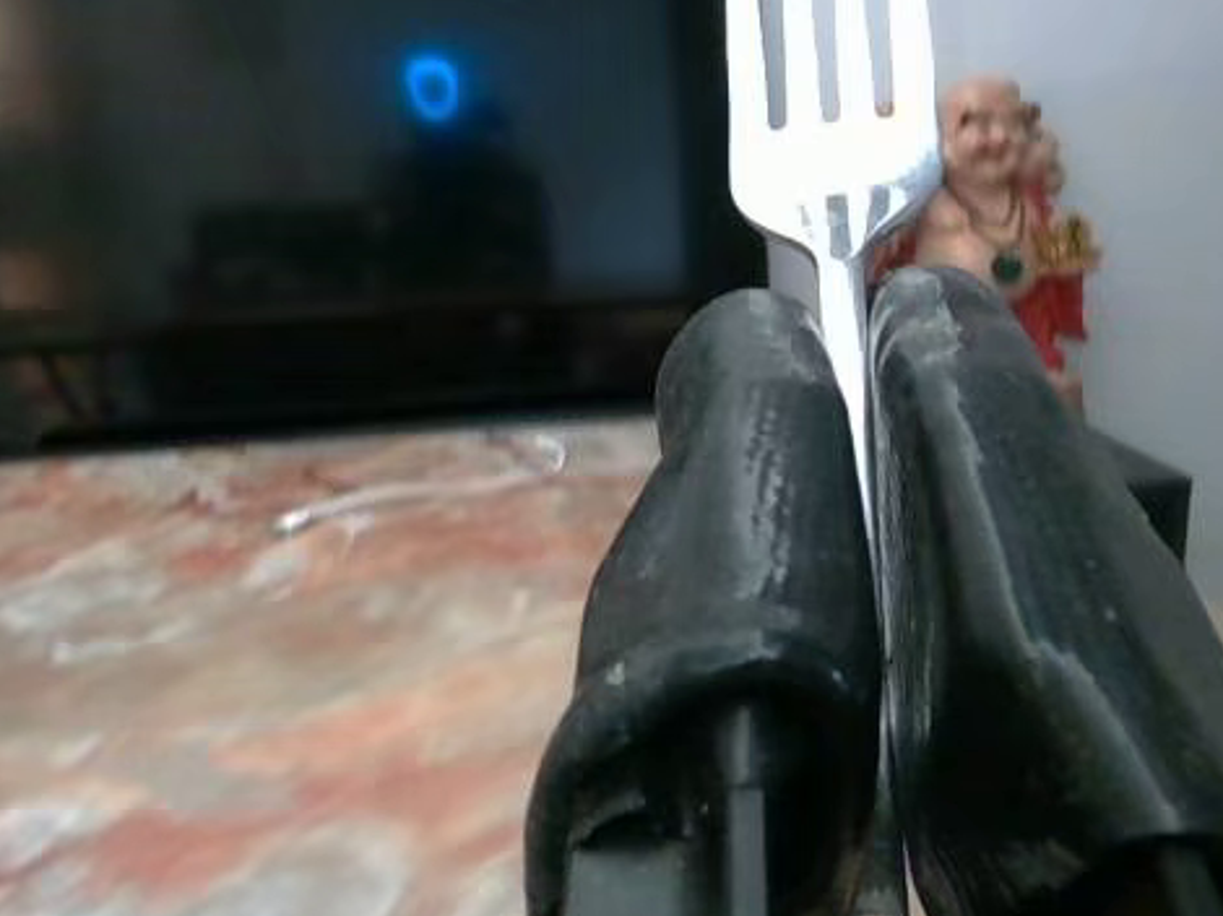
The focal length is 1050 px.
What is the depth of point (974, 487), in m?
0.067
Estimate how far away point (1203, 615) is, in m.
0.071
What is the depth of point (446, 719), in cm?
42.7
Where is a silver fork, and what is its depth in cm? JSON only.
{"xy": [826, 186], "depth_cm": 11.0}
